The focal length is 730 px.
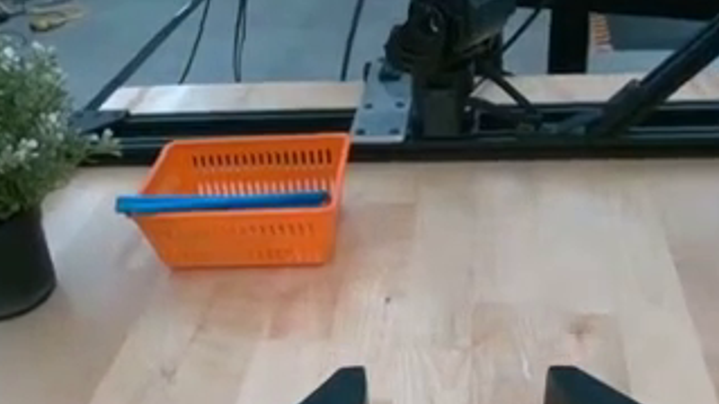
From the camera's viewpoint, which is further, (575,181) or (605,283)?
(575,181)

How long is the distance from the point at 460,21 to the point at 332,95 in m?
0.229

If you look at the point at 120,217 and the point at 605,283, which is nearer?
the point at 605,283

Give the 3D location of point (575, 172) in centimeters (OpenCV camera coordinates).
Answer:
(18.6, -2.4, 62.2)

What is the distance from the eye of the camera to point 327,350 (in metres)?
0.470

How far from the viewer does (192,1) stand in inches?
145.66

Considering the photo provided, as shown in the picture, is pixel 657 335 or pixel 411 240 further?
pixel 411 240

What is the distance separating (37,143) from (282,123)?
293mm

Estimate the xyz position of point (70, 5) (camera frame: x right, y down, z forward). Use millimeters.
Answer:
(-1539, -1038, 4102)

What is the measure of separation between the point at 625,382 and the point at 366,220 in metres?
0.251

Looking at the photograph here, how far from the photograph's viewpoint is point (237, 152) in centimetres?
62.0

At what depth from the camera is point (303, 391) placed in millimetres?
443

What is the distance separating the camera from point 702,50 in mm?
581

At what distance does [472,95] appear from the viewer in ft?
2.388

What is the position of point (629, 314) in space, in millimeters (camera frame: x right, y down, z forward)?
(178, 74, 467)

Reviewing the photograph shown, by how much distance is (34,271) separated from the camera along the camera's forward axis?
1.735ft

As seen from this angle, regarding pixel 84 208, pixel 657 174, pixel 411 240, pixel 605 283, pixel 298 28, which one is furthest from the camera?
pixel 298 28

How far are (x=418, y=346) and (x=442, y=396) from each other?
0.046 metres

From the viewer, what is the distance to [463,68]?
639mm

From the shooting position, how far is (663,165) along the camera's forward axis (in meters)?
0.617

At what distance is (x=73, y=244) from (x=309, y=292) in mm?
220

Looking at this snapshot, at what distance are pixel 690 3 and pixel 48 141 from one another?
2.314 ft

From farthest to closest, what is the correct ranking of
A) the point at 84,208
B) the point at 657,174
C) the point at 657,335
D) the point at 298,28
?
1. the point at 298,28
2. the point at 84,208
3. the point at 657,174
4. the point at 657,335
